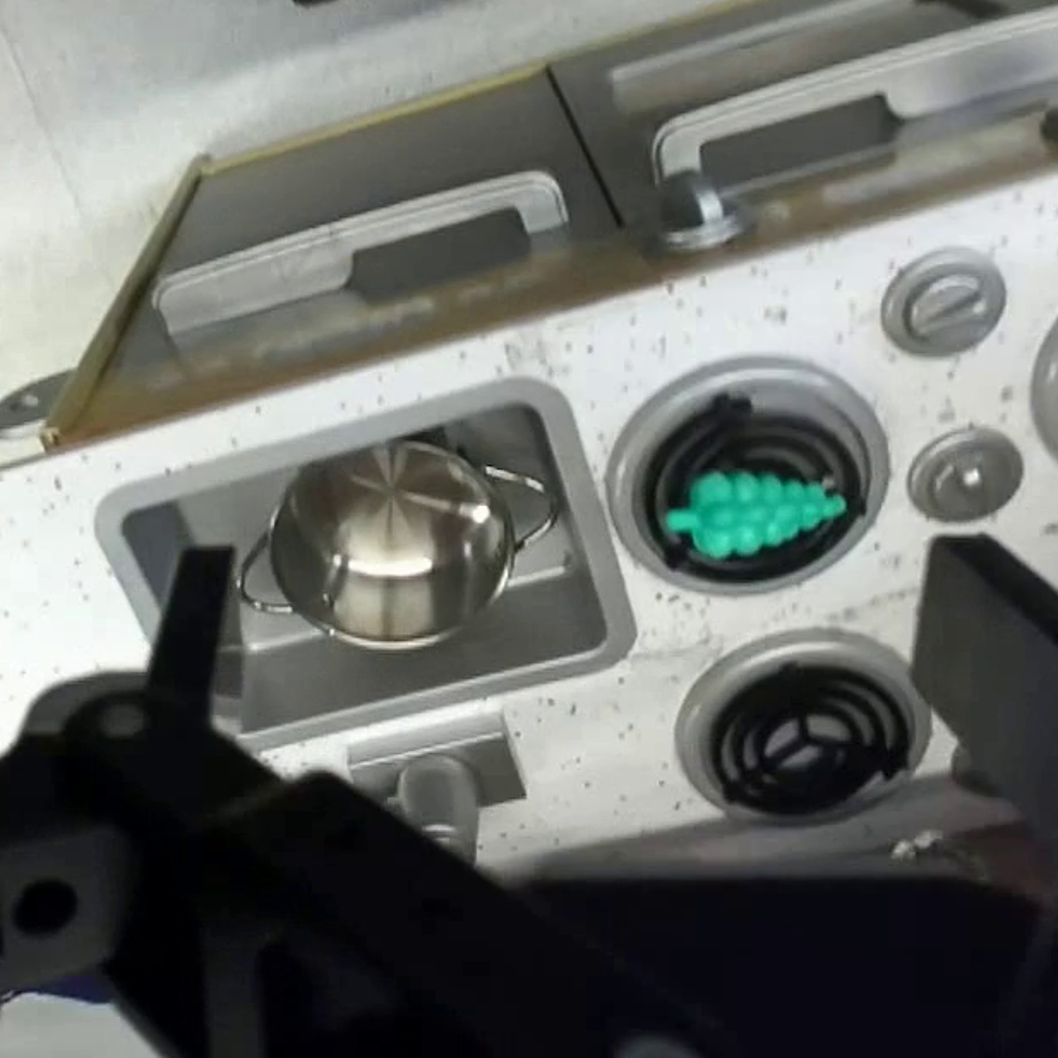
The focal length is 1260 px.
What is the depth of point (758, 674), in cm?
68.9
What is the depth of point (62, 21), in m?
1.13
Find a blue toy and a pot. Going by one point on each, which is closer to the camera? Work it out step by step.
Blue toy: at (755, 515), depth ≈ 60.5 cm
Pot: at (393, 544), depth ≈ 68.4 cm
Comparison: 60.5 < 68.4
Closer: blue toy
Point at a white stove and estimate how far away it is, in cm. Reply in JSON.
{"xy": [625, 751], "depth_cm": 72.8}
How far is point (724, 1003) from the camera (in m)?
0.08
